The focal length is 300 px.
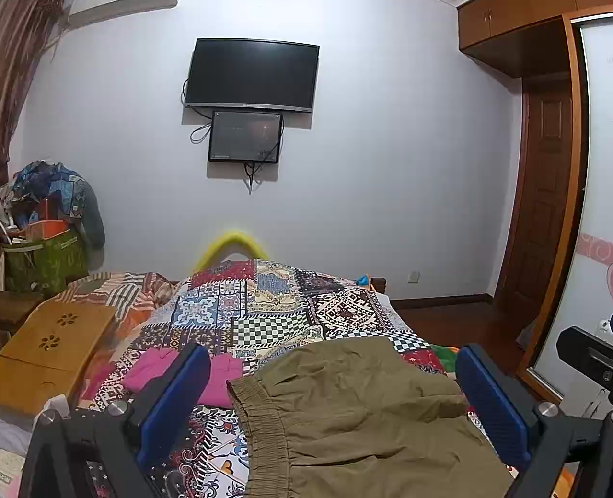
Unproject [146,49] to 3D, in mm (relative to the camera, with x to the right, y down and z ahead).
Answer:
(-1037, -1264, 1335)

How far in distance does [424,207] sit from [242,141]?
1.306 metres

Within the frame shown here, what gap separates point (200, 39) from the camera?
4.396 feet

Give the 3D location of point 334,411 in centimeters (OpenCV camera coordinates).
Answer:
(4.1, 26.1, 42.1)

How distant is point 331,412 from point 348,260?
5.171 feet

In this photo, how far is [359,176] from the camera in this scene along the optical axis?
5.962 ft

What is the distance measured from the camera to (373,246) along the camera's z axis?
1.972 meters

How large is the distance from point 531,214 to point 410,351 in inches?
79.58

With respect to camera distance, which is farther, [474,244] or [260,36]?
[474,244]

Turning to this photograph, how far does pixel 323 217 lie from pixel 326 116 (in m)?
0.636

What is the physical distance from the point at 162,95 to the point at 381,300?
1.659 metres

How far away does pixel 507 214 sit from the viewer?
2103 mm

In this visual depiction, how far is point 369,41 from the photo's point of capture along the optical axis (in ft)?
5.168

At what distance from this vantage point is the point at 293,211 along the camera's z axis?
5.902 ft

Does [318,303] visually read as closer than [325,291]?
Yes

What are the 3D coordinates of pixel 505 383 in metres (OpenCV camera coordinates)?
(0.066, 0.045, 0.074)

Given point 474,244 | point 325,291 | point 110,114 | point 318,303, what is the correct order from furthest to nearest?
point 474,244, point 110,114, point 325,291, point 318,303

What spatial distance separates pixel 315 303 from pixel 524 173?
2.198 m

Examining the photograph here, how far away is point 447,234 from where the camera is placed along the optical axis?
81.46 inches

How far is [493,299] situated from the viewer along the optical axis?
2252mm

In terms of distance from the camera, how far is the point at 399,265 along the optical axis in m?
2.056

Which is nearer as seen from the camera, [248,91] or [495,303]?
[248,91]

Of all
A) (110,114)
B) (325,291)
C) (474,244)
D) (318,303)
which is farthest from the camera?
(474,244)
